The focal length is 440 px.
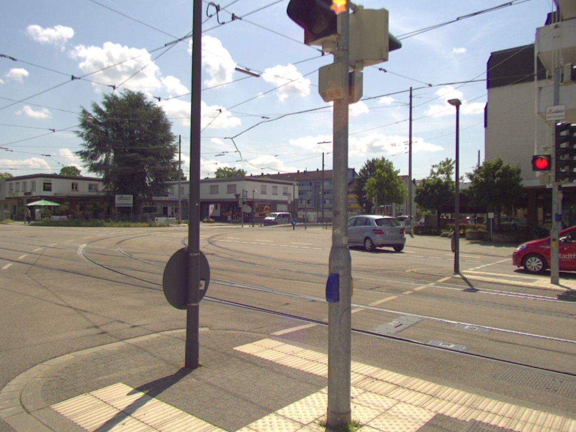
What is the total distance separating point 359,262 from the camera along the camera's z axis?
46.7 ft

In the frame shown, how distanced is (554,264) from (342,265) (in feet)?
19.2

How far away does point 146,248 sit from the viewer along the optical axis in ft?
60.0

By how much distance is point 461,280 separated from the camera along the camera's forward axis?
1059 centimetres

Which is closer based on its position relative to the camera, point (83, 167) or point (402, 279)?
point (402, 279)

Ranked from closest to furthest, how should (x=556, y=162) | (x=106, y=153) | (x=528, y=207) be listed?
(x=556, y=162) < (x=528, y=207) < (x=106, y=153)

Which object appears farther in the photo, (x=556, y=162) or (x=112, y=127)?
(x=112, y=127)

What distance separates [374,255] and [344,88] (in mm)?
14712

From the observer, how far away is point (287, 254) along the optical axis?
55.1 ft

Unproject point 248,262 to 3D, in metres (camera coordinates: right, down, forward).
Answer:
(-1.25, 1.42, 13.81)

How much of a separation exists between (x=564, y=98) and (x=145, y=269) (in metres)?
19.7

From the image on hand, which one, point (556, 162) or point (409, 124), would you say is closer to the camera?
point (556, 162)

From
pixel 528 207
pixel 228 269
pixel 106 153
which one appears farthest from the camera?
pixel 106 153

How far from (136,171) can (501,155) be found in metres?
49.5

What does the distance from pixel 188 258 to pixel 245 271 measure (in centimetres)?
404

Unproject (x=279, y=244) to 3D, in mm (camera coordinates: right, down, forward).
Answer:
(-446, 1455, 23255)

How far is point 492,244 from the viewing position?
75.0 ft

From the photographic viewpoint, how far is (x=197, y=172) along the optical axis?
4.08 meters

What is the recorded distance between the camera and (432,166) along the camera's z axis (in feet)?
192

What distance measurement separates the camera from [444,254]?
18632 mm

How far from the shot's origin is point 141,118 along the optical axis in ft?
192

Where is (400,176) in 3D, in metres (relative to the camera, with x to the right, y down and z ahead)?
(11.48, -3.97, 45.02)

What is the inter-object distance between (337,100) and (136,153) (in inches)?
2404
